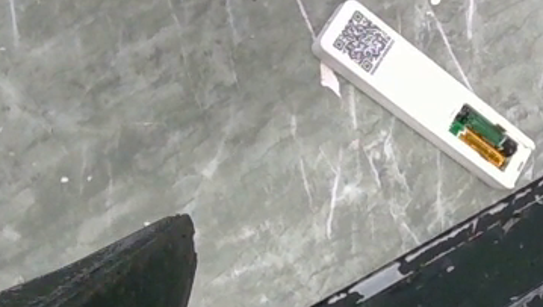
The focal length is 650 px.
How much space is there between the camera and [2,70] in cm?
34.2

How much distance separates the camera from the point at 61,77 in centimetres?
34.8

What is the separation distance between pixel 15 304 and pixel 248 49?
10.99 inches

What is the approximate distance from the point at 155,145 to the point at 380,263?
14.3cm

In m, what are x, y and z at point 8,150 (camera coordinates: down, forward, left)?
(-0.001, 0.342, 0.122)

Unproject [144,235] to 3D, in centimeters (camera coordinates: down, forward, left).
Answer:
(1.6, 13.5, 2.4)

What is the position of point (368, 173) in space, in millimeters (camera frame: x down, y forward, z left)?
(12, 382, -58)

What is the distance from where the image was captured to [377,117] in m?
0.39

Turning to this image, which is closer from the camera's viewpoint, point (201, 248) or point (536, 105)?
point (201, 248)

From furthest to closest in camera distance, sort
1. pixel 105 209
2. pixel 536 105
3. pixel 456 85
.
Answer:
pixel 536 105, pixel 456 85, pixel 105 209

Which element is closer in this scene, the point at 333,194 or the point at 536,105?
the point at 333,194

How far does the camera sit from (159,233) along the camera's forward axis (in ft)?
0.45

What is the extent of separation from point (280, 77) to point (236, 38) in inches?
1.25

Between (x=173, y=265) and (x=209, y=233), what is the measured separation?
0.22 m

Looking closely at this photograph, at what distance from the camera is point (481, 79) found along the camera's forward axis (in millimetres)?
401

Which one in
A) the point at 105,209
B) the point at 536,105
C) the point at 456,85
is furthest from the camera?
the point at 536,105

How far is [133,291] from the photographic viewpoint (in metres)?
0.12

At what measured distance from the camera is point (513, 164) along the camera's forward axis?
383mm

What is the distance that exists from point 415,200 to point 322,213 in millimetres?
59

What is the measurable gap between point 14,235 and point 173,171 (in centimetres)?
7.8

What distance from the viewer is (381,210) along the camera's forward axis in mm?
383

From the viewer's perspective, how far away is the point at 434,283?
1.272 ft
